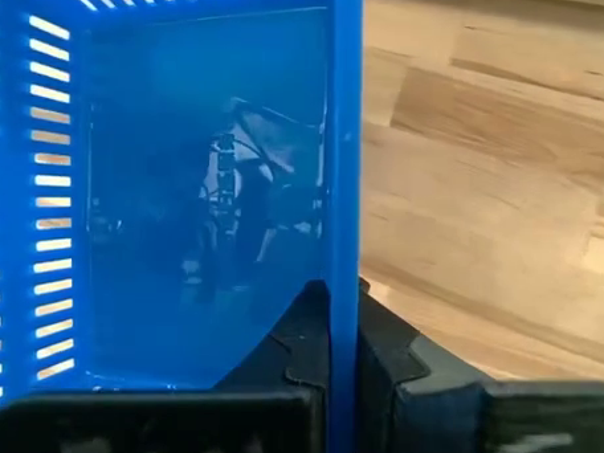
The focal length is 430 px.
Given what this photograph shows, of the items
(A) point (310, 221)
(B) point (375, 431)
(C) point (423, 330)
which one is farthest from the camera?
(C) point (423, 330)

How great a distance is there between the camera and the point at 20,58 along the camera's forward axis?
0.176 metres

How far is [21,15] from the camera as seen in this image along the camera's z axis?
176 millimetres

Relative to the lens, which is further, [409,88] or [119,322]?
[409,88]

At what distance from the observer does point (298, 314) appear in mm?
84

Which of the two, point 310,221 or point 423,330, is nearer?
point 310,221

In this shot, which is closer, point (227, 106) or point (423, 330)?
point (227, 106)

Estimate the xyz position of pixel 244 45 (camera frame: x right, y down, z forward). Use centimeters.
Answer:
(-2.6, -8.1, 19.2)

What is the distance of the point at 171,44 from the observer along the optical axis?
19.7 centimetres

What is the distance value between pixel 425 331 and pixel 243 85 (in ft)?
0.541

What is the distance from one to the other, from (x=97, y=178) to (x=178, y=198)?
0.141 ft

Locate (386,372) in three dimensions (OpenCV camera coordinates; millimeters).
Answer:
(13, 22, 65)

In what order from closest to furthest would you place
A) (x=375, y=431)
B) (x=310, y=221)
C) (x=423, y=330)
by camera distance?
(x=375, y=431), (x=310, y=221), (x=423, y=330)

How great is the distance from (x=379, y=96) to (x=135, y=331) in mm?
189

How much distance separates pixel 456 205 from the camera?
0.247m

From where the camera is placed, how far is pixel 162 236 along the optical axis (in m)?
0.200

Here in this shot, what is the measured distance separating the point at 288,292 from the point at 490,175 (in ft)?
0.450

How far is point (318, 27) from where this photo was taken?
0.188 meters

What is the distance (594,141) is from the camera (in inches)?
9.29

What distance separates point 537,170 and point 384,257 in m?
0.097

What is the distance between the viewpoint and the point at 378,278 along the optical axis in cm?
25.2

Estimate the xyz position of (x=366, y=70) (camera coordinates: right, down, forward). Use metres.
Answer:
(0.039, -0.095, 0.263)

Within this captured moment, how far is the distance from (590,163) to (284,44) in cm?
17.7
